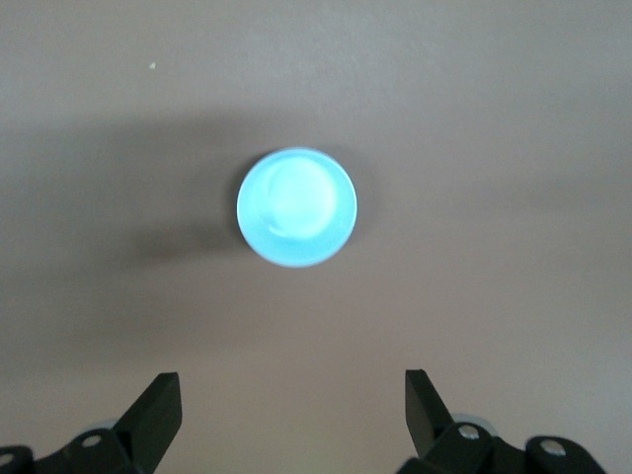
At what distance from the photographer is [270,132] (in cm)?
39.4

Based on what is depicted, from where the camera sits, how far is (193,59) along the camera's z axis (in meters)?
0.359

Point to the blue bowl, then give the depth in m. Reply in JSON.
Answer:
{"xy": [297, 207], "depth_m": 0.414}

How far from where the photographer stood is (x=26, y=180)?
376 millimetres

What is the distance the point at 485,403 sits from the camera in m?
0.543

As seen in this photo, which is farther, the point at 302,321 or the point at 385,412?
the point at 385,412

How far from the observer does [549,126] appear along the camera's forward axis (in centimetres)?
42.1

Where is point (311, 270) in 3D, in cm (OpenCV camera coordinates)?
(-0.8, 3.7, 44.6)

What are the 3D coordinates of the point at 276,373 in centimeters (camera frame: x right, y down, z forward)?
(-5.3, 17.1, 48.3)

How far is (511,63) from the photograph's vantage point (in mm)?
394

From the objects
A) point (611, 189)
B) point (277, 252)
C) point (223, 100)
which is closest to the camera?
point (223, 100)

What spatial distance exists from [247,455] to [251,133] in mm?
423

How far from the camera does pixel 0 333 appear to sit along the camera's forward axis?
0.425m

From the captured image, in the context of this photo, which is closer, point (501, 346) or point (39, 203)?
point (39, 203)

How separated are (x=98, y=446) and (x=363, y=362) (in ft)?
1.391

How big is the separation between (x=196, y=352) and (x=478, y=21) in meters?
0.476

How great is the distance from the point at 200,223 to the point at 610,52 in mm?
472

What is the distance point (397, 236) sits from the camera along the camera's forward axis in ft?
1.468
